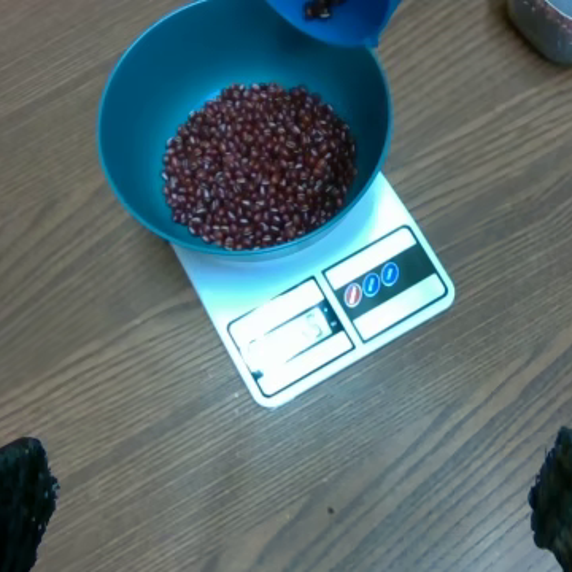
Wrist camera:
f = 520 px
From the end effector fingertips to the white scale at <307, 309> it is two hundred forty-eight millimetres.
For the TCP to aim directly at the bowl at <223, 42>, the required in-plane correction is fifty-three millimetres to the left and sixty-nine millimetres up.
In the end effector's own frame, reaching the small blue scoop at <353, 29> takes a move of twenty-nine millimetres to the right, seventy-six millimetres up and two hundred sixty-five millimetres forward.
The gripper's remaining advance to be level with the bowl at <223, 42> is two hundred ninety-nine millimetres.
